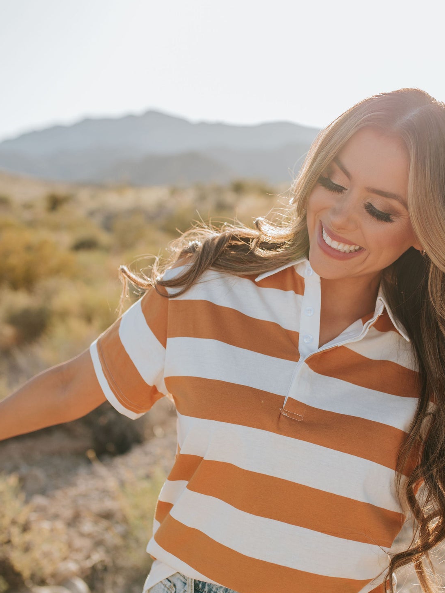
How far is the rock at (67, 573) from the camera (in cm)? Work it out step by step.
Edge pixels: (53, 579), (78, 564)
Real size ~ 17.4 cm
Apparent size = sqrt((78 - 53)**2 + (579 - 564)**2) = 29 px
Focal length ~ 550 px
Depth = focal length * real size / apparent size = 550 * 17.4 / 29 = 330.0 cm
